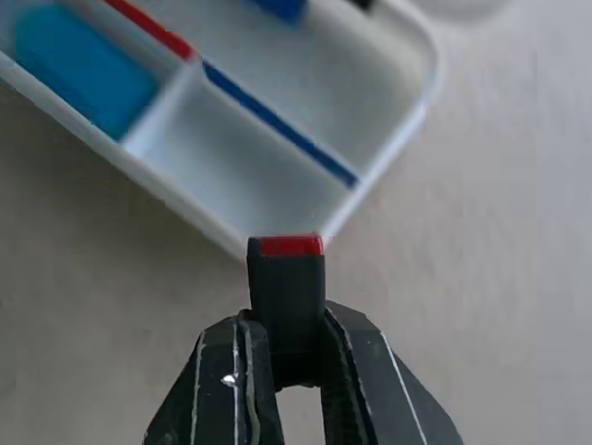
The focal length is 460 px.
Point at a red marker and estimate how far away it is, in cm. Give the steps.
Pixel: (285, 287)
Edge pixels: (285, 237), (289, 385)
Size in pixels = √((289 − 285)² + (385 − 237)²) = 148 px
Actual size ≈ 2.9 cm
Depth = focal length × actual size / size in pixels = 460 × 2.9 / 148 = 9.0 cm
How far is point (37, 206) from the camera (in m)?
0.147
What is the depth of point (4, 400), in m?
0.143
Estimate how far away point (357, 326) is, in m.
0.083
